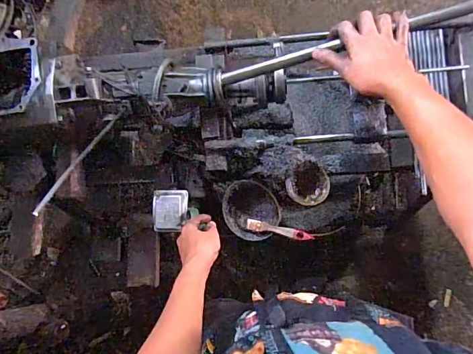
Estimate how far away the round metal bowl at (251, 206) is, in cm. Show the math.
Opposite edges: (251, 179), (251, 241)
True span across the view ≈ 12.9 cm
Span in the image = 241 - 179 = 62 px
Focal length ≈ 380 px
Distance from the camera = focal length * true span / span in the image = 380 * 12.9 / 62 = 79.1 cm
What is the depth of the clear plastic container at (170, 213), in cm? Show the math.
Opposite edges: (170, 189), (170, 232)
True span across the view ≈ 8.8 cm
Span in the image = 232 - 189 = 43 px
Distance from the camera = focal length * true span / span in the image = 380 * 8.8 / 43 = 77.8 cm
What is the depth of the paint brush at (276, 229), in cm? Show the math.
Opposite edges: (245, 223), (314, 239)
True span across the view ≈ 14.1 cm
Span in the image = sqrt((314 - 245)^2 + (239 - 223)^2) = 71 px
Distance from the camera = focal length * true span / span in the image = 380 * 14.1 / 71 = 75.5 cm
